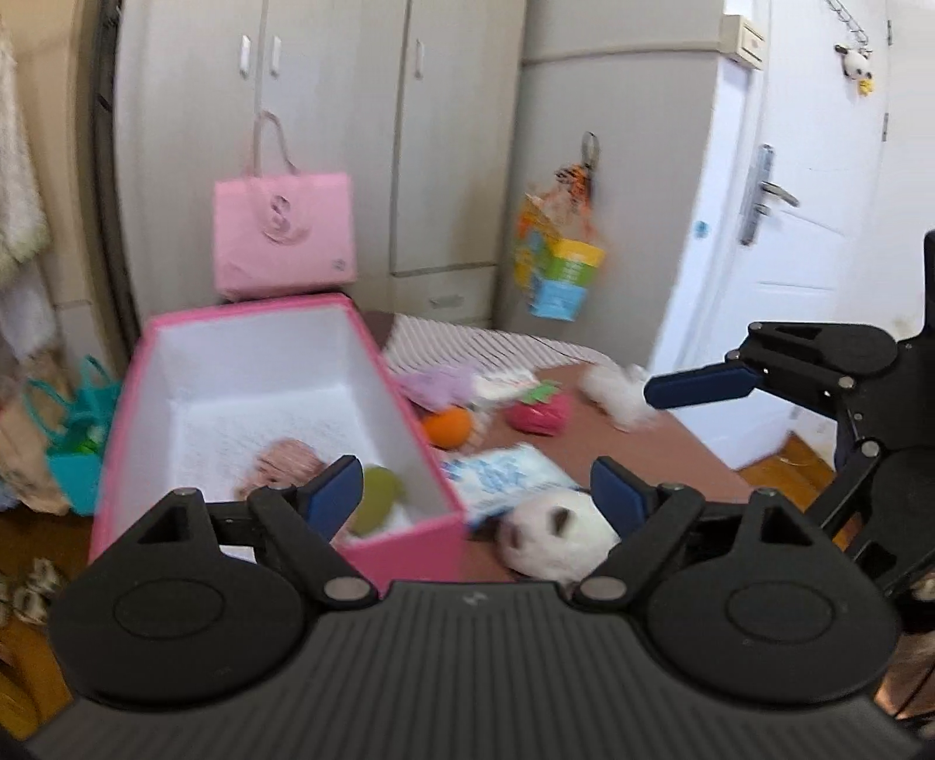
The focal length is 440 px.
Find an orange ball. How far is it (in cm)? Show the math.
Position in the image: (447, 427)
Opposite edges: (443, 411), (456, 449)
Size in the image = sqrt((456 - 443)^2 + (449 - 411)^2) = 40 px
Real size: about 3.8 cm
Depth = focal length * real size / size in the image = 440 * 3.8 / 40 = 41.8 cm
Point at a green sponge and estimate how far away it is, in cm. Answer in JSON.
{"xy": [377, 503], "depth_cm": 30.7}
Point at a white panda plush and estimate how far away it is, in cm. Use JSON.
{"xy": [556, 535], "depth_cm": 27.3}
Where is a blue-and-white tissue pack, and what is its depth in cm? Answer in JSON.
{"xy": [503, 476], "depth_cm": 36.4}
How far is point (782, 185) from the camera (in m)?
0.718
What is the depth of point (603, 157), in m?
0.876
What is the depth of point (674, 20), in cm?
58.3
